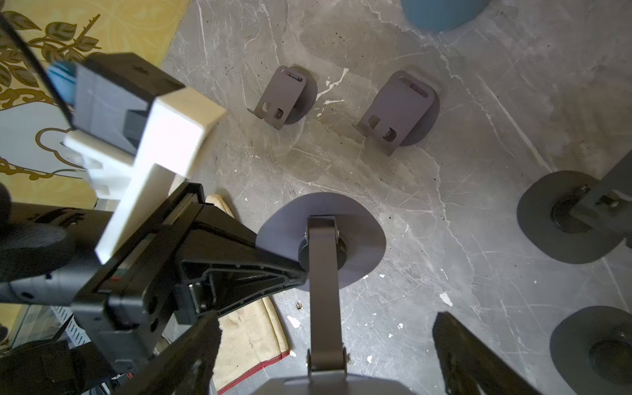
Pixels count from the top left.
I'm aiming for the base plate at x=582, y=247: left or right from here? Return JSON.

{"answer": "right"}

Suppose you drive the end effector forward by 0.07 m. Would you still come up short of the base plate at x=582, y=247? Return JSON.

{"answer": true}

